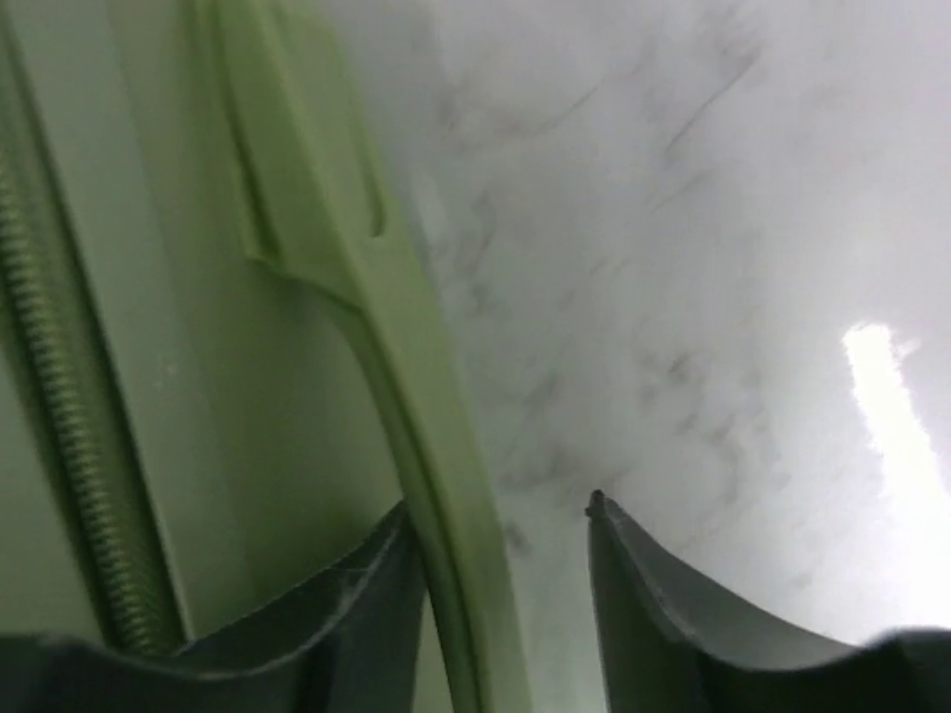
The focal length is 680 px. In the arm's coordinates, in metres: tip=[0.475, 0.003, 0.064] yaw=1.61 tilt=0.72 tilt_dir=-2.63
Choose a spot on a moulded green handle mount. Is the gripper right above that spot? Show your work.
Moulded green handle mount: pixel (321, 221)
Spot straight below the gripper: (508, 512)
Error right in the picture ≈ -0.029 m
Error up in the picture ≈ 0.061 m
Picture right, in the arm's axes = (cos(yaw), sin(yaw)) = (cos(1.61), sin(1.61)) = (-0.039, 0.999)
Picture up, in the arm's axes = (-sin(yaw), cos(yaw)) = (-0.999, -0.039)
Move = error right × picture right + error up × picture up = -0.029 × (-0.039, 0.999) + 0.061 × (-0.999, -0.039) = (-0.060, -0.031) m
Goal = tip + move = (0.475, 0.003) + (-0.060, -0.031) = (0.415, -0.028) m
Length of the move = √((-0.060)² + (-0.031)²) = 0.068 m
Lined up (within 0.02 m)? 0.068 ≥ 0.02, so no
